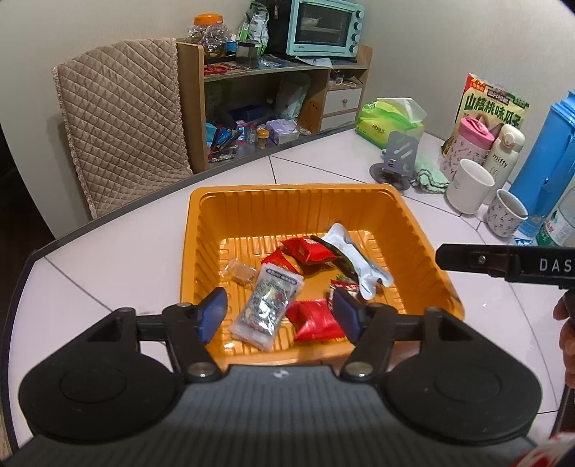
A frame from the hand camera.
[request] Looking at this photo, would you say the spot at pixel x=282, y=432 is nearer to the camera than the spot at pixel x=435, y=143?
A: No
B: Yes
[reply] B
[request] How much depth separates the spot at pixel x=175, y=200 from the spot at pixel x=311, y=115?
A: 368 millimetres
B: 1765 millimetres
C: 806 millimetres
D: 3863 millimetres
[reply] C
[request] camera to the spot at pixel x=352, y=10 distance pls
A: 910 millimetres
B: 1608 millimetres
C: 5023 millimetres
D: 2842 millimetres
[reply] A
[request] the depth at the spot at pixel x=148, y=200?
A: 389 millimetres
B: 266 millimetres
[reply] A
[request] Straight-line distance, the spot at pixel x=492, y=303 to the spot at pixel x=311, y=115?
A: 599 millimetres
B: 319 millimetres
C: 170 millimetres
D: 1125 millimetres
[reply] D
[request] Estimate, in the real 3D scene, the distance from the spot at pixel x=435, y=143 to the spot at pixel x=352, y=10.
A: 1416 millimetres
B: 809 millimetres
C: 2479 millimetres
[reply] B
